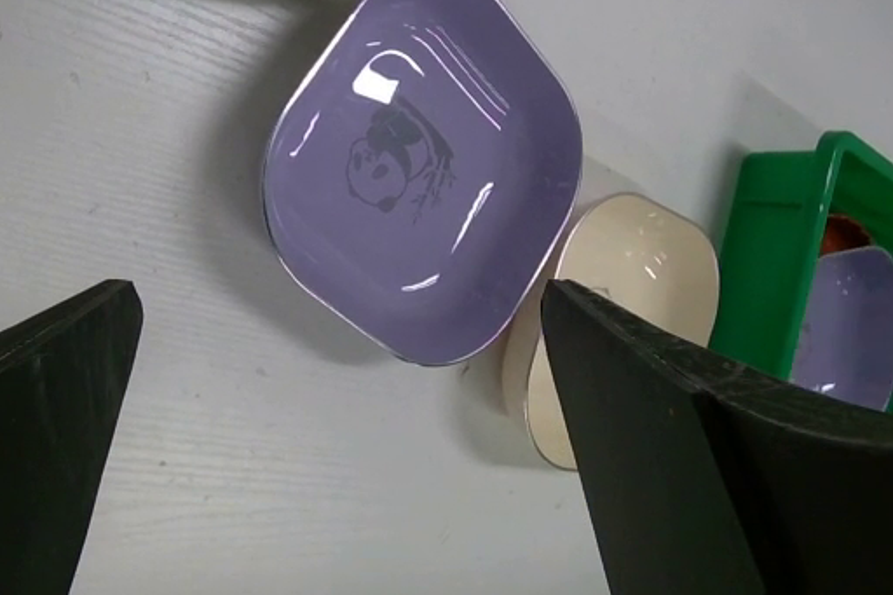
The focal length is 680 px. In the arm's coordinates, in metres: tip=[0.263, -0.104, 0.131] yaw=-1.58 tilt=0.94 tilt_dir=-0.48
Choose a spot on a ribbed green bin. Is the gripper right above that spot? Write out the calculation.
Ribbed green bin: pixel (787, 191)
Going straight down, the gripper lands at: (172, 240)
Gap right in the image: about 0.371 m
Gap up in the image: about 0.009 m
Image right, in the arm's axes = (cos(yaw), sin(yaw)) = (cos(-1.58), sin(-1.58)) = (-0.009, -1.000)
Image up, in the arm's axes = (-sin(yaw), cos(yaw)) = (1.000, -0.009)
Move = gap right * image right + gap up * image up = 0.371 * (-0.009, -1.000) + 0.009 * (1.000, -0.009) = (0.006, -0.371) m
New position = tip + move = (0.263, -0.104) + (0.006, -0.371) = (0.269, -0.475) m
Length of the move = sqrt(0.006^2 + (-0.371)^2) = 0.371 m
Lined up (within 0.02 m)? 0.371 >= 0.02, so no
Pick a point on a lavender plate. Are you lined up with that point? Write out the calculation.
Lavender plate: pixel (422, 173)
Going straight down, the gripper lands at: (172, 240)
Gap right in the image: about 0.114 m
Gap up in the image: about 0.023 m
Image right, in the arm's axes = (cos(yaw), sin(yaw)) = (cos(-1.58), sin(-1.58)) = (-0.009, -1.000)
Image up, in the arm's axes = (-sin(yaw), cos(yaw)) = (1.000, -0.009)
Move = gap right * image right + gap up * image up = 0.114 * (-0.009, -1.000) + 0.023 * (1.000, -0.009) = (0.022, -0.114) m
New position = tip + move = (0.263, -0.104) + (0.022, -0.114) = (0.285, -0.218) m
Length of the move = sqrt(0.022^2 + (-0.114)^2) = 0.116 m
Lined up (within 0.02 m)? 0.116 >= 0.02, so no
